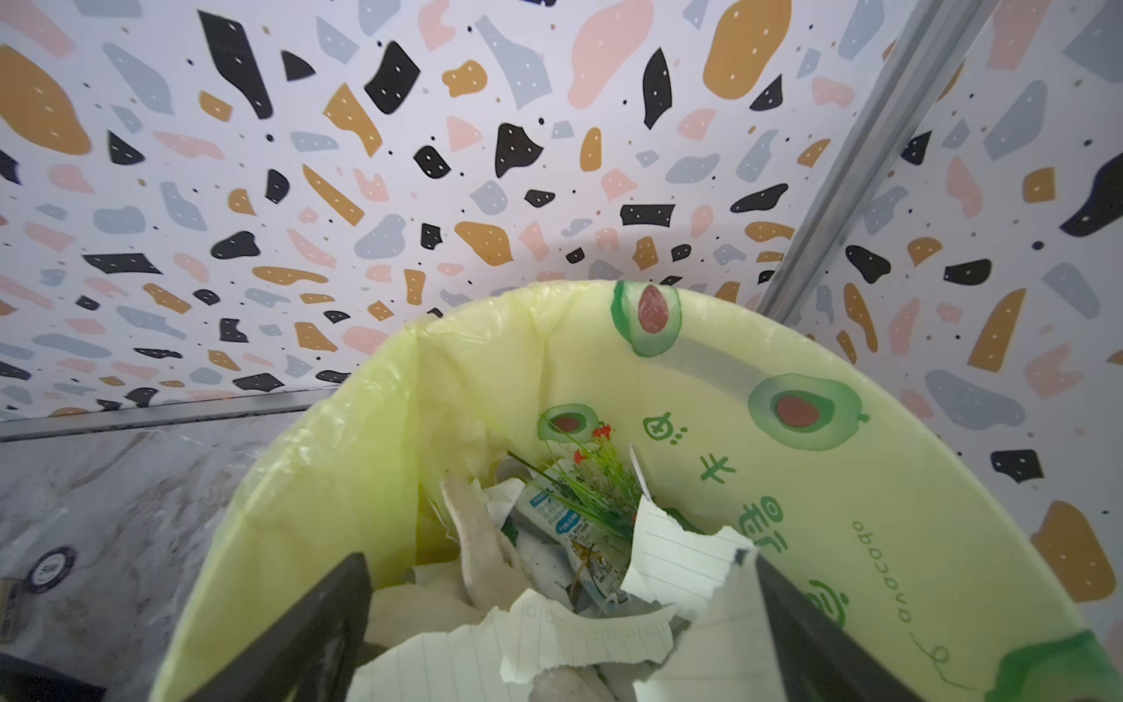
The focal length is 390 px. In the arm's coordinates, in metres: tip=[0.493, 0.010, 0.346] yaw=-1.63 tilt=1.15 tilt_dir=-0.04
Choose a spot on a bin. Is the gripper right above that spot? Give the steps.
Bin: pixel (778, 447)
Where the gripper would land: (564, 631)
Offset right in the image ≈ 0.103 m
Offset up in the image ≈ 0.065 m
Image right, in the arm's axes = (cos(yaw), sin(yaw)) = (cos(-1.63), sin(-1.63)) = (-0.059, -0.998)
Image up, in the arm's axes = (-sin(yaw), cos(yaw)) = (0.998, -0.059)
Move = offset right · image right + offset up · image up = 0.103 · (-0.059, -0.998) + 0.065 · (0.998, -0.059) = (0.059, -0.107) m
Goal = tip + move = (0.493, 0.010) + (0.059, -0.107) = (0.552, -0.097) m
Length of the move = √(0.059² + (-0.107)²) = 0.122 m
Lined up (within 0.02 m)? 0.122 ≥ 0.02, so no
